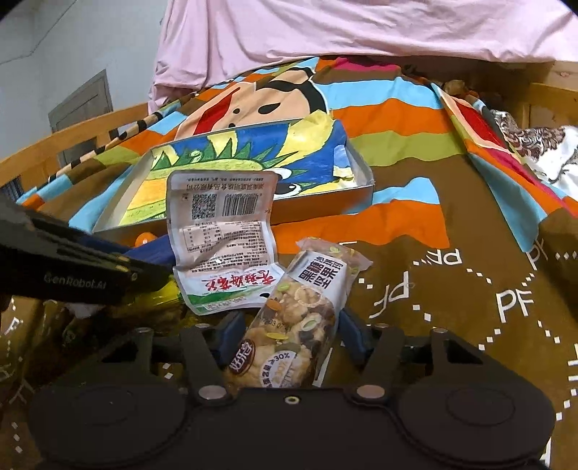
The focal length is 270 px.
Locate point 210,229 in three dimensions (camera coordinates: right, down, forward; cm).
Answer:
(-6.5, -1.6, 20.7)

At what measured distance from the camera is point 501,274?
0.16 metres

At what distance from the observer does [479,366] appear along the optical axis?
0.06 metres

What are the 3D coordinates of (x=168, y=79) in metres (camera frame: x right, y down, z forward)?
(-0.392, -0.537, 0.664)

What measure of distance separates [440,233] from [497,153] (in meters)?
0.18

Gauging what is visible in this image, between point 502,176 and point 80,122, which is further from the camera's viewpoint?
point 80,122

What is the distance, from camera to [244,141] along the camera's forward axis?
0.45 metres

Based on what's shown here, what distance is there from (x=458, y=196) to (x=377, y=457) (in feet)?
0.94

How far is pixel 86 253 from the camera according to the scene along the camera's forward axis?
96 mm

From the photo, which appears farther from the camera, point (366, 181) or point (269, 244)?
point (366, 181)

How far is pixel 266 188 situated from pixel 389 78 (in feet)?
1.44

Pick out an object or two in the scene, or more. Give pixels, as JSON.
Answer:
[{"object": "clear nut bar pack", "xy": [311, 286]}]

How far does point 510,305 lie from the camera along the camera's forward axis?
0.13 meters

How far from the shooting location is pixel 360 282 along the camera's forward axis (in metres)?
0.19

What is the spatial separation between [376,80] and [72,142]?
740 mm

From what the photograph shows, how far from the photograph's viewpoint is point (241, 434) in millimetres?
43

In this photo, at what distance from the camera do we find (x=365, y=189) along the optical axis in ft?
0.89
